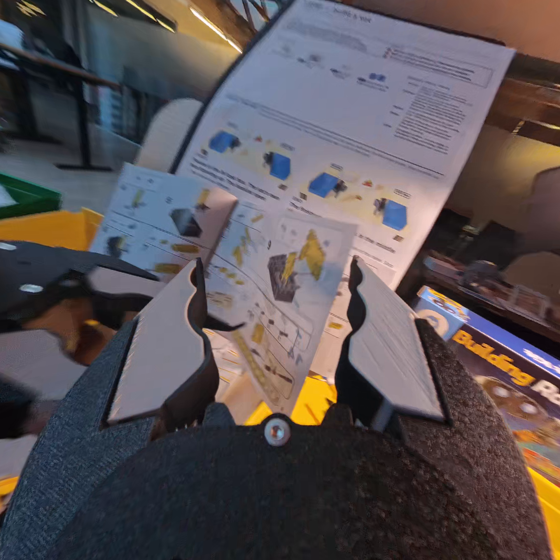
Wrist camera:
Comparing how far point [550, 345] and point [89, 348] are from the camera, the nearer is point [89, 348].
The estimated depth of point [503, 48] from the camera is 27.1cm.
Checking point [394, 138] against point [62, 342], the farther from the camera turns out to be point [394, 138].
Point [543, 229] lies at roughly 30.0cm from the camera.
Point [346, 70] is at a depth of 27.7cm.
Straight-line distance, point [503, 48] to point [62, 342]: 49.9cm.
